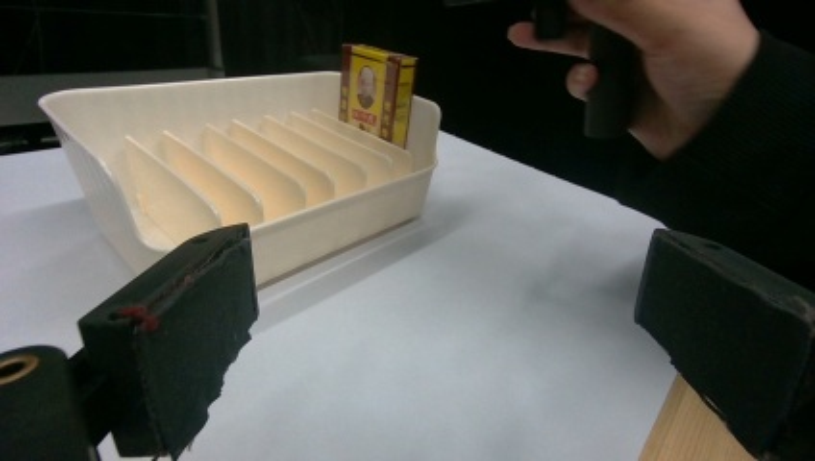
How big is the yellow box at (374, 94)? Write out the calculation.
Real span ≈ 6.3 cm
Edge pixels: (370, 131), (380, 49)
Apparent span = √((380 - 370)² + (131 - 49)²) = 83 px
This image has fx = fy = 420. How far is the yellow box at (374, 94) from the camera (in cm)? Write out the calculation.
Distance from the camera = focal length · real span / apparent span = 420 · 6.3 / 83 = 31.9 cm
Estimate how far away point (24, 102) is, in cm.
136.7
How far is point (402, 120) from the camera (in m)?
0.332
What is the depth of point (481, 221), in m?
0.374
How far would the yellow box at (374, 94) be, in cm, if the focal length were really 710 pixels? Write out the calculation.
Distance from the camera = focal length · real span / apparent span = 710 · 6.3 / 83 = 53.9 cm
